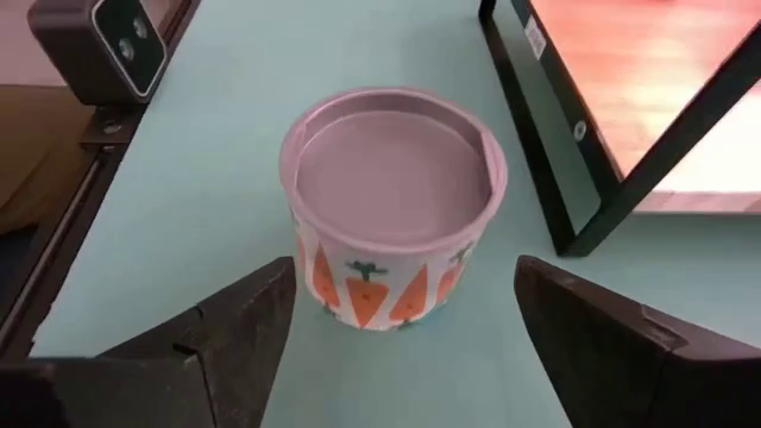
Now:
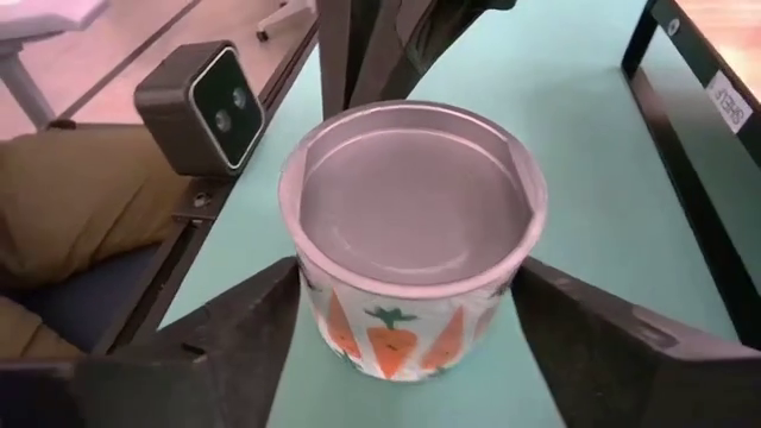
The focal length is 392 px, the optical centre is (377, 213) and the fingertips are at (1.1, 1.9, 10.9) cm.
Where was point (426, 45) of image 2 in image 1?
out of view
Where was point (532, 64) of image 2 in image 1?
[408, 10]
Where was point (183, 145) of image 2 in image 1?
[90, 71]
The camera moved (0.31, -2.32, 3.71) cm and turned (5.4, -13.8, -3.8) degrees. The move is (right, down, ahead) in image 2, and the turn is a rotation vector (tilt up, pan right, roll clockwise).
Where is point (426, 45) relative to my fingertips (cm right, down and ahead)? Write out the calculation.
Same point in image 1: out of view, so can't triangulate
Estimated depth ≈ 12.3 cm
Right of the camera = (x - centre x) * depth / focal length = (426 - 377) * 12.3 / 392 = 1.5 cm
Down from the camera = (y - centre y) * depth / focal length = (45 - 213) * 12.3 / 392 = -5.3 cm
Offset = (right, down, depth) - fingertips = (1.5, -5.3, 12.3) - (1.1, 1.9, 10.9) = (0.4, -7.2, 1.4) cm
Between the fingers? no
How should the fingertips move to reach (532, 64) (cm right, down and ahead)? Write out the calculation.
Same point in image 1: (408, 10)
Lens distortion: small
Corrected for the turn = (408, 10) rotated by (-5.4, 13.8, 3.8) degrees = (516, 51)
Disparity in x = 516 - 532 = -16 px
Pixels from centre = 516 - 377 = 139 px
Depth = (focal length * move right - pixels from centre * move ahead) / disparity = (392 * 0.31 - 139 * 3.71) / (-16) = (121.52 - 515.69) / (-16) = -394.17 / (-16) = 24.6 cm
Right of the camera = (x - centre x) * depth / focal length = (532 - 377) * 24.6 / 392 = 9.7 cm
Down from the camera = (y - centre y) * depth / focal length = (64 - 213) * 24.6 / 392 = -9.4 cm
Offset = (right, down, depth) - fingertips = (9.7, -9.4, 24.6) - (1.1, 1.9, 10.9) = (8.6, -11.3, 13.7) cm
Between the fingers? no
